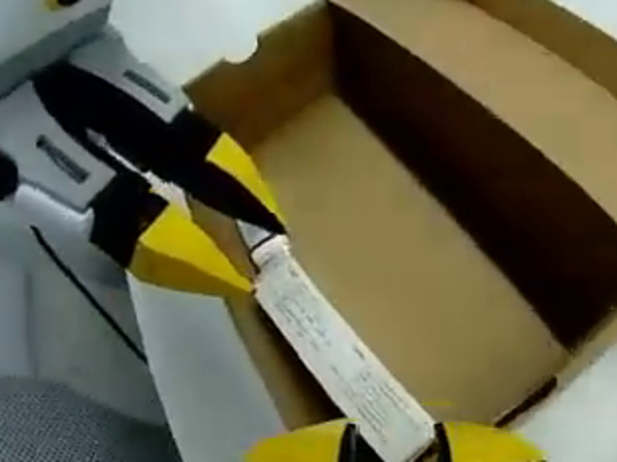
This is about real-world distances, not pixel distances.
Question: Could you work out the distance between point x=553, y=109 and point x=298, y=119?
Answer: 212 mm

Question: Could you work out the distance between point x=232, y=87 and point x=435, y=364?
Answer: 242 mm

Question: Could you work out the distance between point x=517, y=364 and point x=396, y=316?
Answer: 76 mm

